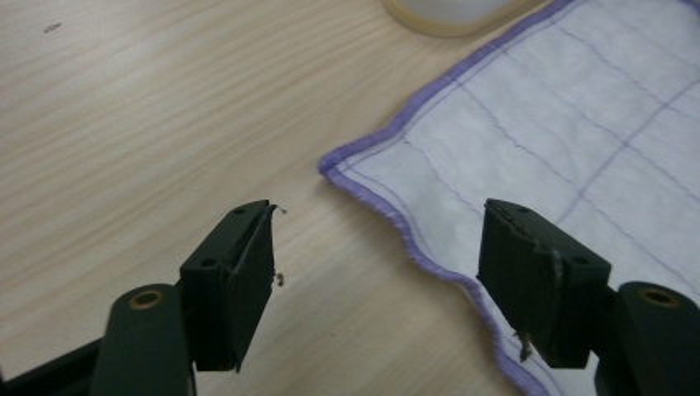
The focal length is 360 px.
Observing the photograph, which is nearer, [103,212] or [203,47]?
[103,212]

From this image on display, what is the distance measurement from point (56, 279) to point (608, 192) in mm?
239

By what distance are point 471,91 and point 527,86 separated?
0.107 feet

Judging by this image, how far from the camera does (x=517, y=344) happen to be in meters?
0.137

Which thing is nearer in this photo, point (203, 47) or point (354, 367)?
point (354, 367)

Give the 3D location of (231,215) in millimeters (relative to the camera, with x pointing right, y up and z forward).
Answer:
(-29, -4, 89)

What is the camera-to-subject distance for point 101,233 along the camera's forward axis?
0.471 ft

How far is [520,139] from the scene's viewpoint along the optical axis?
0.178 meters

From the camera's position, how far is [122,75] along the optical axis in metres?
0.177

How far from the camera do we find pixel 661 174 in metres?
0.175

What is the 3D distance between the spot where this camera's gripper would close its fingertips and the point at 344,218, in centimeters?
4.2

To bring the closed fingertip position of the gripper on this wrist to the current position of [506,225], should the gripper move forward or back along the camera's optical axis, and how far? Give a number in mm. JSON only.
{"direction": "back", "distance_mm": 28}

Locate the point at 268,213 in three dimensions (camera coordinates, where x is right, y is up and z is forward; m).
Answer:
(-0.021, -0.004, 0.092)

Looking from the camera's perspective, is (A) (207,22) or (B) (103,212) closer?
(B) (103,212)

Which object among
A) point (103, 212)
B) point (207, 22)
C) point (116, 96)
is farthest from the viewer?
point (207, 22)

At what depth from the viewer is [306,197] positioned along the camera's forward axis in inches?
6.18

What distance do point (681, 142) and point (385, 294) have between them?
0.177 meters

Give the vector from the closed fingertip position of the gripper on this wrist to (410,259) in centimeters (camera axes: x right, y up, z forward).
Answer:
(1.5, -1.8, 3.5)

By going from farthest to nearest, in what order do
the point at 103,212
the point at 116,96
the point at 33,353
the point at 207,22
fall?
the point at 207,22 → the point at 116,96 → the point at 103,212 → the point at 33,353

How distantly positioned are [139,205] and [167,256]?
0.089 feet

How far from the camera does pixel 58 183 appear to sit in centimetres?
15.1

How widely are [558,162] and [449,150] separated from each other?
0.054 meters

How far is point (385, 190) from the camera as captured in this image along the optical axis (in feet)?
0.529

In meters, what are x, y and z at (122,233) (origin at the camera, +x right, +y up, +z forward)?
(-0.092, -0.014, 0.144)

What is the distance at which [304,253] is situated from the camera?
14.7cm

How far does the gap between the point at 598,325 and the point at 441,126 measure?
126 millimetres

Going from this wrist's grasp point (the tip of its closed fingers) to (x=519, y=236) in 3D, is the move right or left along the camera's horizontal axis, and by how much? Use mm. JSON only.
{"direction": "right", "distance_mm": 29}
